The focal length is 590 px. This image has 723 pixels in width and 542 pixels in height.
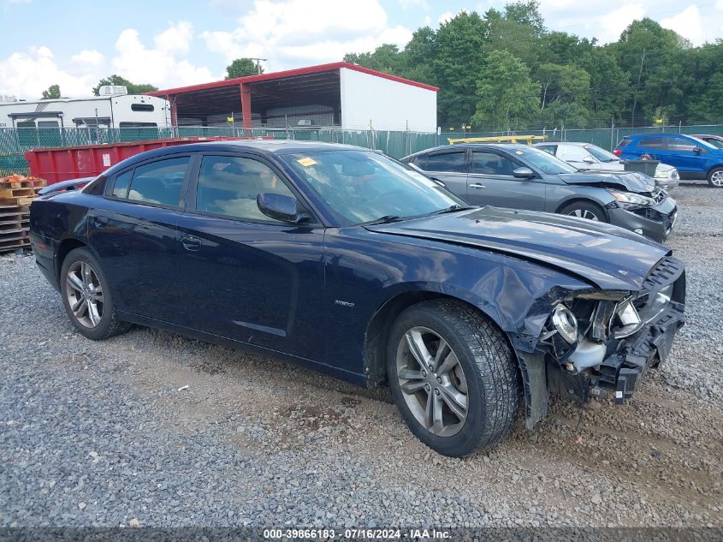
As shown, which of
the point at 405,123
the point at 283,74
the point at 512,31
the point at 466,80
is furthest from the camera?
the point at 512,31

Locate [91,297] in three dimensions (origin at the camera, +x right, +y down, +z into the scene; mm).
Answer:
(-2255, 221, 4922)

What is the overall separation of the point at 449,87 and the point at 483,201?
5826 cm

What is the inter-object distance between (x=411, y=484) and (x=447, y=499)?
208 mm

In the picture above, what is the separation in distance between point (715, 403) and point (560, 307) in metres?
1.64

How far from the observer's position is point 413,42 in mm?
76312

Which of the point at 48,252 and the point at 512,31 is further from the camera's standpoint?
the point at 512,31

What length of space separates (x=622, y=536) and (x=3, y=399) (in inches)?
147

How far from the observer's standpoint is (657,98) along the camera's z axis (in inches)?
2435

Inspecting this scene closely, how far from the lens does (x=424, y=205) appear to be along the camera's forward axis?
4.03 metres

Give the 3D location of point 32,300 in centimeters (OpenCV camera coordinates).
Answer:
(-350, 32, 629)

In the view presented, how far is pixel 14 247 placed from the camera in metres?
9.09

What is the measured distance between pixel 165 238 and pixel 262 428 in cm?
156

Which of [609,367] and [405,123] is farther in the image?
[405,123]

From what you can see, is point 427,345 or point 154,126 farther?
point 154,126

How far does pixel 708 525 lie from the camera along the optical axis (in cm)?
252

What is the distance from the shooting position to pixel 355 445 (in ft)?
10.7

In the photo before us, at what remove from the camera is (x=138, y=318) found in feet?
14.9

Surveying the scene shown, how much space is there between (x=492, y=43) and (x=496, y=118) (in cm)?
2632

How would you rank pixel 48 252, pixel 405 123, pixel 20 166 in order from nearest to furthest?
pixel 48 252 → pixel 20 166 → pixel 405 123

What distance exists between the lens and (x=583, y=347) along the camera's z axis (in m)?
2.83

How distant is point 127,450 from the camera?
3.23 meters

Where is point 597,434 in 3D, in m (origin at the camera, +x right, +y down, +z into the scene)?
(1.32, 0.91, 3.29)
